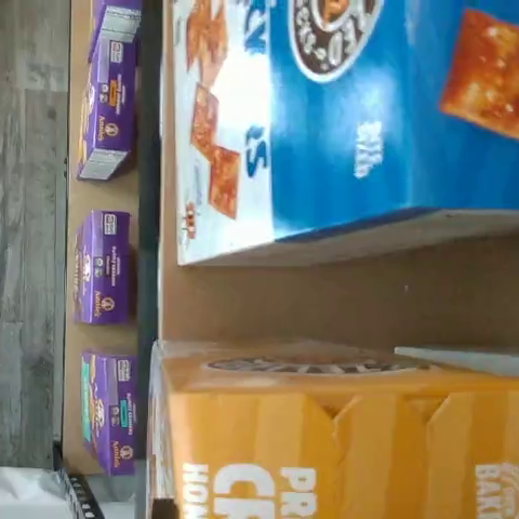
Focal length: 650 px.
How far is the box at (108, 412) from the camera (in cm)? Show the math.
Physical size ≈ 14.1 cm
Edges: (108, 355), (108, 474)
Size in the image = 474 - 355 = 119 px
Depth = focal length · physical size / size in the image = 650 · 14.1 / 119 = 77.0 cm
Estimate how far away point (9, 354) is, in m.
1.02
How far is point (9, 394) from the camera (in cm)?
101.6
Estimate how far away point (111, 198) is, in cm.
100.4
